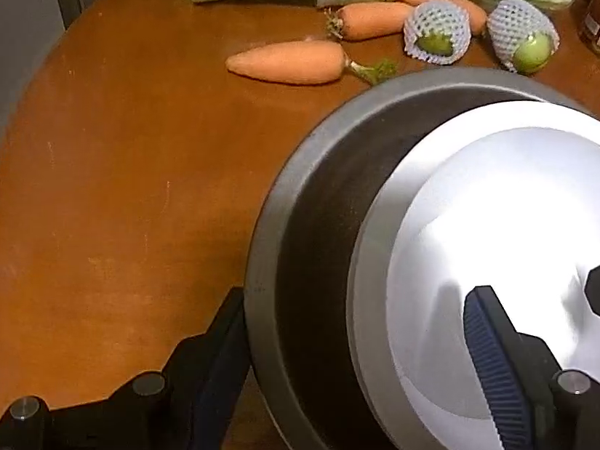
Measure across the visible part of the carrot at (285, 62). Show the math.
Real size ≈ 12.7 cm
Edge pixels: (225, 62), (391, 62)
Apparent size = 391 - 225 = 166 px
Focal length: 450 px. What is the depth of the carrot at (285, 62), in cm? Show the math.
Depth = focal length · real size / apparent size = 450 · 12.7 / 166 = 34.4 cm
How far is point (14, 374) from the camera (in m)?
0.16
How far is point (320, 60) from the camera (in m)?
0.32
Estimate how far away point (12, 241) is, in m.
0.21
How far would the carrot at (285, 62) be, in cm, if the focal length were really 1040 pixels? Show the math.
Depth = focal length · real size / apparent size = 1040 · 12.7 / 166 = 79.6 cm
